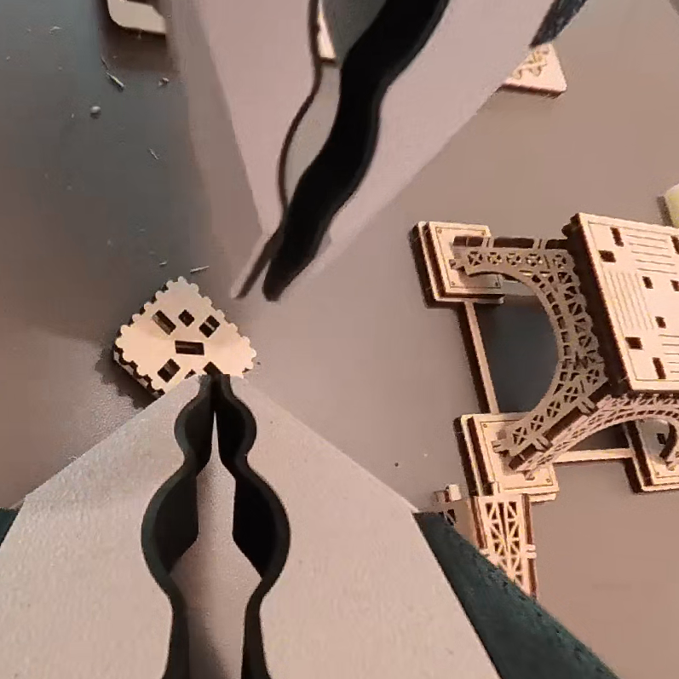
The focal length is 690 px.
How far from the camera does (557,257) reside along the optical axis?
0.196 m

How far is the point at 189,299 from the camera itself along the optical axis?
0.527ft

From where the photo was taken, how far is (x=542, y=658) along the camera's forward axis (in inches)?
2.95

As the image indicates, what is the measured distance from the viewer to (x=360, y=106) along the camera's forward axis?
12.9 cm

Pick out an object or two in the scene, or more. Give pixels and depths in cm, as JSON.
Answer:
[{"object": "small square wooden plate", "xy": [186, 343], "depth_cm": 15.7}]

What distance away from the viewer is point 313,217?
0.452ft

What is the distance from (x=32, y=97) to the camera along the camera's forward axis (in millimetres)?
170

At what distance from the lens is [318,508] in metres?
0.094
